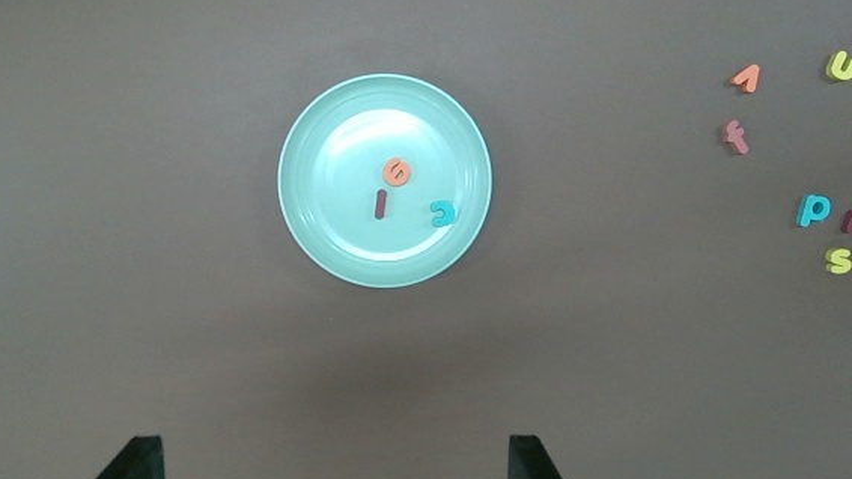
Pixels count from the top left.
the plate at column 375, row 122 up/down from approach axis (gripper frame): 12.7 centimeters up.
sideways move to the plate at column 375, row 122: 1.0 centimeters right.
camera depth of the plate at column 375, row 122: 55.1 centimeters.
